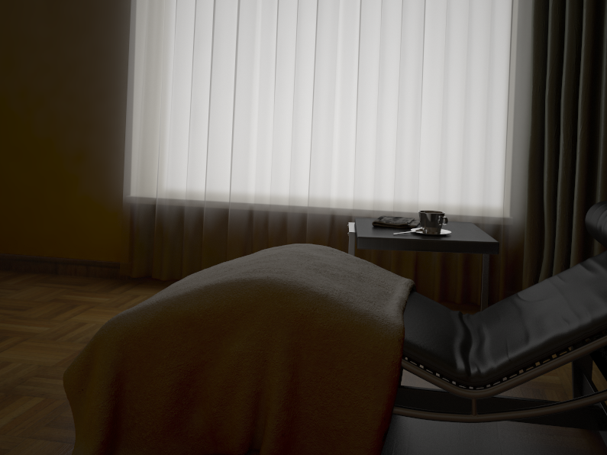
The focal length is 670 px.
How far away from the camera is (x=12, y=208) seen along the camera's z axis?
4.02m

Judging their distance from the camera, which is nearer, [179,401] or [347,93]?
[179,401]

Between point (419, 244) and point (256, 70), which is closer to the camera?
point (419, 244)

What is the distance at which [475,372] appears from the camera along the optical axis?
1.67 metres

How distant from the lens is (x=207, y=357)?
1.76 m

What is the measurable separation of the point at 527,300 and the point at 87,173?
2.72 meters

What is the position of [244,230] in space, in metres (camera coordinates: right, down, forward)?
(-0.31, 0.01, 3.65)

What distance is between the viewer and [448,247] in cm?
238

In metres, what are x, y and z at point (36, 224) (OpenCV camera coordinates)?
(-1.55, -0.02, 4.00)

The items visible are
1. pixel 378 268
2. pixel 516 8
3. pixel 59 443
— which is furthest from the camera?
pixel 516 8

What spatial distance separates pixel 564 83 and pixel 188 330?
2.10 metres

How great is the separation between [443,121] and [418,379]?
1377 millimetres

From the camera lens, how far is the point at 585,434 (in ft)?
6.91

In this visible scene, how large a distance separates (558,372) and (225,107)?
6.79ft

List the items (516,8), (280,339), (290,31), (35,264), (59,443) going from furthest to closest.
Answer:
1. (35,264)
2. (290,31)
3. (516,8)
4. (59,443)
5. (280,339)

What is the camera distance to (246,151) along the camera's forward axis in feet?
11.7

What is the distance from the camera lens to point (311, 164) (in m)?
3.49

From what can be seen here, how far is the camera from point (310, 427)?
67.8 inches

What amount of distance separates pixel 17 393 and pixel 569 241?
7.56ft

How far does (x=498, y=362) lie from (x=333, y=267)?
540 millimetres

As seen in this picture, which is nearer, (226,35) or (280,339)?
(280,339)

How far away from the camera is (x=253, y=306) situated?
1716 mm

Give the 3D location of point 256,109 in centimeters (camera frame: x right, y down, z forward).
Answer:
(-25, -63, 358)
